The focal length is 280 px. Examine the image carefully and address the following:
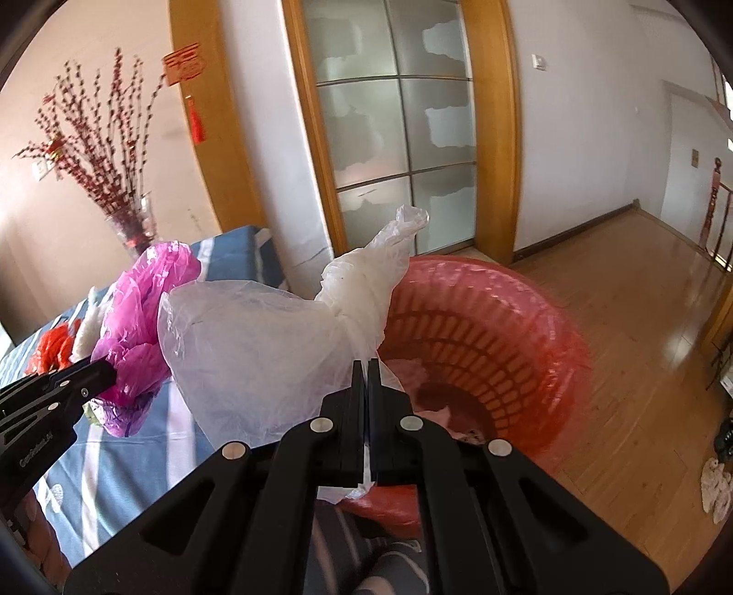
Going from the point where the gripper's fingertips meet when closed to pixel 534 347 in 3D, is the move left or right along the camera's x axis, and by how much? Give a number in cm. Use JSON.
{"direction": "right", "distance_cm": 18.2}

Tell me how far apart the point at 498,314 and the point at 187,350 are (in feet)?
1.031

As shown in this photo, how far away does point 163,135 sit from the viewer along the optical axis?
1.961 ft

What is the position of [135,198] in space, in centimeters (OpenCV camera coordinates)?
(-51.3, -22.1, 44.5)

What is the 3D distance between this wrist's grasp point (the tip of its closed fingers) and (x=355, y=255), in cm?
6.7

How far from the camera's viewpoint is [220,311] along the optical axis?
4.24 inches

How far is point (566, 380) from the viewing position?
187mm

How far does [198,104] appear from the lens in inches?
23.11

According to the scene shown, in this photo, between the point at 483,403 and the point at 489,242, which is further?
the point at 489,242

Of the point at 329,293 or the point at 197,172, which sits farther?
the point at 197,172

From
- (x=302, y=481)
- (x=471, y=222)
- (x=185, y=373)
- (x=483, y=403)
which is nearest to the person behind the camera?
(x=302, y=481)

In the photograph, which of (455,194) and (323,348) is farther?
(455,194)

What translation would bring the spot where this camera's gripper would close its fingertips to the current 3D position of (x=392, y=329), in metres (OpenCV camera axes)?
(0.035, 0.007, 0.246)

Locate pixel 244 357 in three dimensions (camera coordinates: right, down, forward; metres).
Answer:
(-0.049, 0.024, 0.106)

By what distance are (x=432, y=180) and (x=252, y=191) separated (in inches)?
38.03

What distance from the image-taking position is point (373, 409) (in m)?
0.088

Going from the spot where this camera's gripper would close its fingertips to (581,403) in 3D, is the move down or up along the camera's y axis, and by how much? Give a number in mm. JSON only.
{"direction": "down", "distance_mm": 44}

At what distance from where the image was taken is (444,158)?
1344 millimetres

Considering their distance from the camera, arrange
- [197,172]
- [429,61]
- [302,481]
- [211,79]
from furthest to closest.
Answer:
1. [429,61]
2. [197,172]
3. [211,79]
4. [302,481]

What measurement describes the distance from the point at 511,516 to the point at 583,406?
0.179 m

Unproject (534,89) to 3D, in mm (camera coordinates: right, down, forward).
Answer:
(866, -1070, 957)

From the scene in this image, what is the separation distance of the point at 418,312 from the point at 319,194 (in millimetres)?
706

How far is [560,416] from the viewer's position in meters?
0.170

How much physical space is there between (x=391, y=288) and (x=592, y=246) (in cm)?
226.2

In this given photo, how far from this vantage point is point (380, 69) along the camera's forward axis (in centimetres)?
96.5

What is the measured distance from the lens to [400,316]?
1.212 feet

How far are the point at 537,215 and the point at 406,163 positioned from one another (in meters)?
0.867
